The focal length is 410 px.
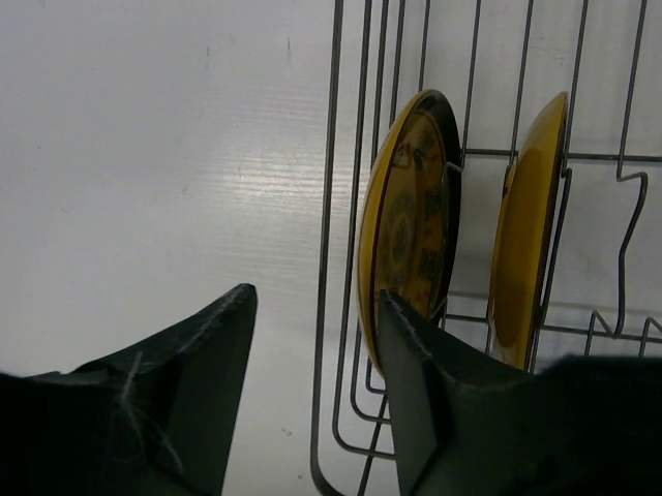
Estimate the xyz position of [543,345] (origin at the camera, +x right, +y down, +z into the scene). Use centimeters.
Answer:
(14.7, 6.5, 27.9)

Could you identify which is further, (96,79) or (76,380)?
(96,79)

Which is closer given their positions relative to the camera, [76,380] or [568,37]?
[76,380]

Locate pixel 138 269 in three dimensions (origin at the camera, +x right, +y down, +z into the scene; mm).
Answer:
(-162, 14, 339)

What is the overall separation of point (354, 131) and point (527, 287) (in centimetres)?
18.2

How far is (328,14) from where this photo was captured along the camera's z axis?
0.929ft

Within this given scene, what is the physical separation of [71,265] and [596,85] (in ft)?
1.388

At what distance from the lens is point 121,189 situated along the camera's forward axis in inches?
13.11

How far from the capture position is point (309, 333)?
31.5 centimetres

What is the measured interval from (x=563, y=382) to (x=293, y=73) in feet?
0.978

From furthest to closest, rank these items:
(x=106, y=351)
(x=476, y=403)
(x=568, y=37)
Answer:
1. (x=106, y=351)
2. (x=568, y=37)
3. (x=476, y=403)

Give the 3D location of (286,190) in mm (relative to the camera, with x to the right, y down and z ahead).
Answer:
(-34, -46, 305)

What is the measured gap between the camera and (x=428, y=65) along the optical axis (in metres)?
0.273

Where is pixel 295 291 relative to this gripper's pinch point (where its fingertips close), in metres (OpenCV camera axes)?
(-0.021, 0.014, 0.164)

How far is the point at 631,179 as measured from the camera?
0.257 meters

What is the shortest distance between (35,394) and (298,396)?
0.975 feet

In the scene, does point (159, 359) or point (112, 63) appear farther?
point (112, 63)

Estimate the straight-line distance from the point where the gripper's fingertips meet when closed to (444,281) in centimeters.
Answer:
14.3

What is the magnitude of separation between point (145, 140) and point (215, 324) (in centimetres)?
27.2

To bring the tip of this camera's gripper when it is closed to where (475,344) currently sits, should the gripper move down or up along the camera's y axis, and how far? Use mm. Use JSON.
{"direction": "down", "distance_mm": 49}

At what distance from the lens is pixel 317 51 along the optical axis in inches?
11.32

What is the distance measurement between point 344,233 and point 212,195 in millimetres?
109

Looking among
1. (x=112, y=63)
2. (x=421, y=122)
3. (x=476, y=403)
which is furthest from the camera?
(x=112, y=63)

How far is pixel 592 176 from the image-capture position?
26.1 cm

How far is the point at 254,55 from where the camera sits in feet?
0.975

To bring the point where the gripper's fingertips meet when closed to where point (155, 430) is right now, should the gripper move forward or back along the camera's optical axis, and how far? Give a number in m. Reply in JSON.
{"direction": "back", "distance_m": 0.083}

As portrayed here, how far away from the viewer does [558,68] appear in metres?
0.257
